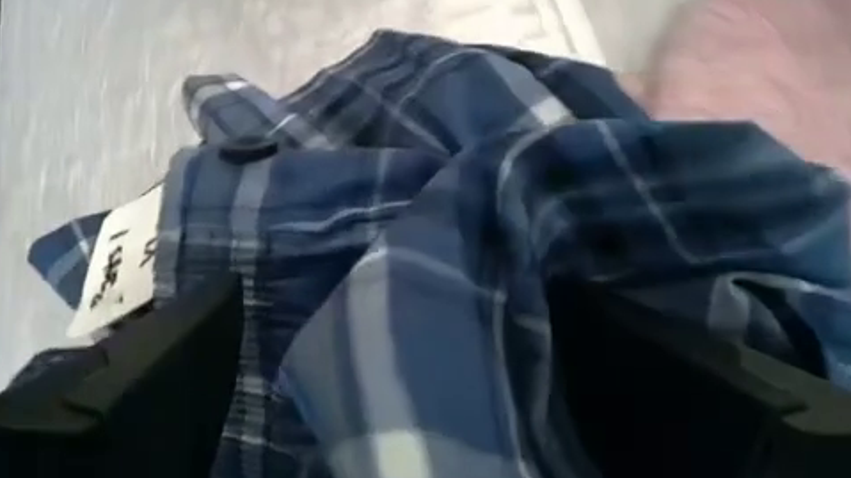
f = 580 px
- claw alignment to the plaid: right: 0.9 cm, then up: 2.7 cm
